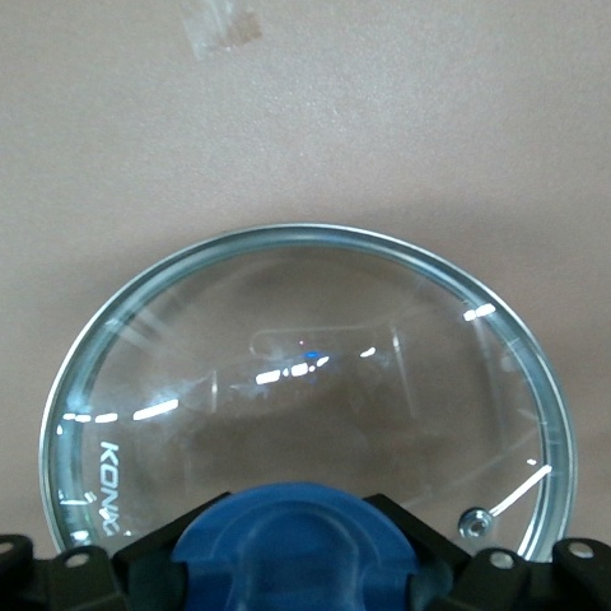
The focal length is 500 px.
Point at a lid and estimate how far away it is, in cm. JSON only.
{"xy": [335, 357], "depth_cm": 20.0}
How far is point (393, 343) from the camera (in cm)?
19.9
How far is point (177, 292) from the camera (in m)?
0.190
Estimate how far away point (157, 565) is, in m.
0.110
